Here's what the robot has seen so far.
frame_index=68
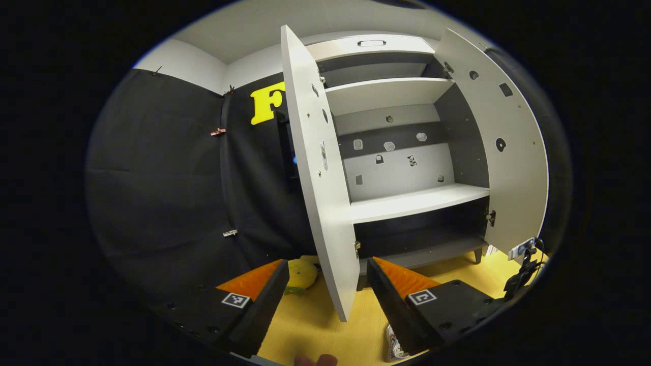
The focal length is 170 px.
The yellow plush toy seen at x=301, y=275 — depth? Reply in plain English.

The photo places the yellow plush toy seen at x=301, y=275 at a depth of 54.0 cm.

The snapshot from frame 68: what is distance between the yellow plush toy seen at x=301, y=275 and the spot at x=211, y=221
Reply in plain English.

In the real scene, the yellow plush toy seen at x=301, y=275 and the spot at x=211, y=221 are separated by 62.5 cm, point to point.

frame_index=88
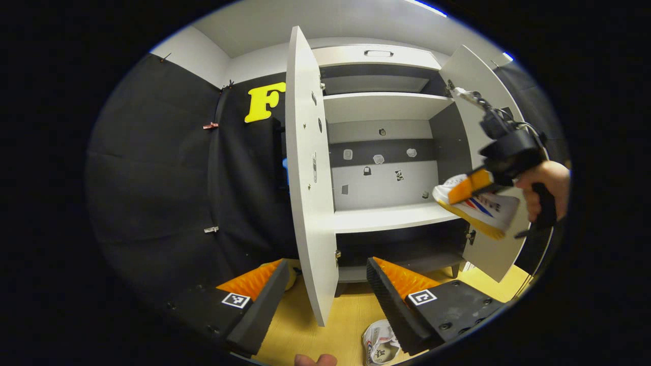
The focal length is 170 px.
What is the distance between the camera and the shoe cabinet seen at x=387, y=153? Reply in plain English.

The shoe cabinet seen at x=387, y=153 appears at a camera distance of 66.3 cm.

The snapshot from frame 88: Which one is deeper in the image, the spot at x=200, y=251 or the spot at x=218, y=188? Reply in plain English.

Of the spot at x=218, y=188 and the spot at x=200, y=251, the more distant from the viewpoint is the spot at x=218, y=188.

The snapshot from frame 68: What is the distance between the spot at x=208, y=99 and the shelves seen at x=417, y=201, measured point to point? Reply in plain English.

The estimated distance from the shelves seen at x=417, y=201 to the spot at x=208, y=99 is 144.9 cm.

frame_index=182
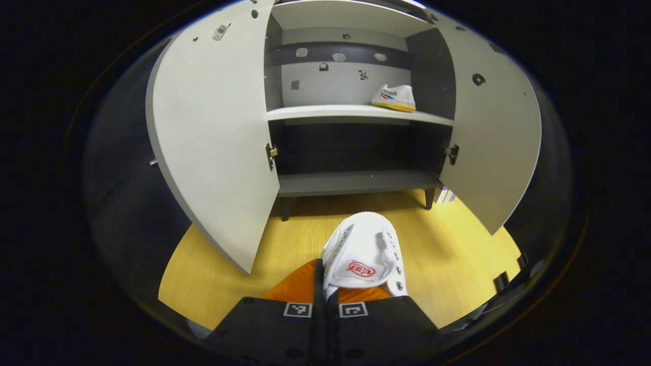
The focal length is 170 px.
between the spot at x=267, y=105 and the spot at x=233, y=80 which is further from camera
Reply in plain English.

Given the spot at x=267, y=105 and the spot at x=233, y=80, the farther one from the lens is the spot at x=267, y=105.

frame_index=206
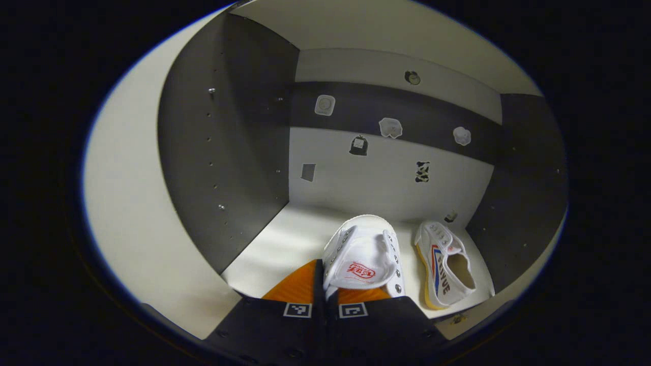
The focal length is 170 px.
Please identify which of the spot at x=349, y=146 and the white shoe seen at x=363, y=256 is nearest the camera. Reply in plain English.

For the spot at x=349, y=146 versus the white shoe seen at x=363, y=256, closer to the camera is the white shoe seen at x=363, y=256.

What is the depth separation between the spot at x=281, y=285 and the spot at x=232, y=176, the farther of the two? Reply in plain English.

Subtracting the depth of the spot at x=281, y=285 from that of the spot at x=232, y=176 gives 10.1 cm.

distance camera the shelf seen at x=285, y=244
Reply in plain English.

The shelf seen at x=285, y=244 lies at roughly 27.3 cm from the camera.

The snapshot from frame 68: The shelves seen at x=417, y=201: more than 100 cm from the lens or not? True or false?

False

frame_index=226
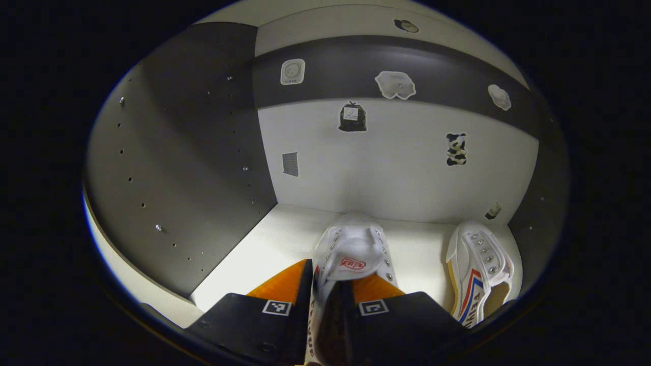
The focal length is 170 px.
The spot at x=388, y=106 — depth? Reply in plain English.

The spot at x=388, y=106 is at a depth of 15.6 cm.

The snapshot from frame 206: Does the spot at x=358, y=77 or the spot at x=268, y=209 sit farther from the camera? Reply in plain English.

Between the spot at x=358, y=77 and the spot at x=268, y=209, the greater distance from the camera belongs to the spot at x=268, y=209.

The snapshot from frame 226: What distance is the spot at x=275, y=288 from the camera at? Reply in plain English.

The photo places the spot at x=275, y=288 at a depth of 8.4 cm.

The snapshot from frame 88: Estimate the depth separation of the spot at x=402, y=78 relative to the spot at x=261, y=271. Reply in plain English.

Seen from the camera, the spot at x=402, y=78 lies further off than the spot at x=261, y=271 by about 38.6 cm.

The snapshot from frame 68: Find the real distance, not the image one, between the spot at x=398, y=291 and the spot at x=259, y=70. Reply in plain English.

From the spot at x=398, y=291 to the spot at x=259, y=70 it is 156.3 cm.

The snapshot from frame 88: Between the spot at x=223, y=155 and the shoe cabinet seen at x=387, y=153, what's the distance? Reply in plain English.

The vector from the spot at x=223, y=155 to the shoe cabinet seen at x=387, y=153 has a length of 95.8 cm.

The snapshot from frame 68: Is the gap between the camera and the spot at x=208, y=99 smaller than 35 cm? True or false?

False

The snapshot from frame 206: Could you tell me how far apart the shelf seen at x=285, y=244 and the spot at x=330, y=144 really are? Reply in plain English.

From the shelf seen at x=285, y=244 to the spot at x=330, y=144 it is 23.6 cm.

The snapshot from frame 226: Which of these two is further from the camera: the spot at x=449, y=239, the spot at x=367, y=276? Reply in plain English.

Seen from the camera, of the spot at x=449, y=239 and the spot at x=367, y=276 the further one is the spot at x=449, y=239.

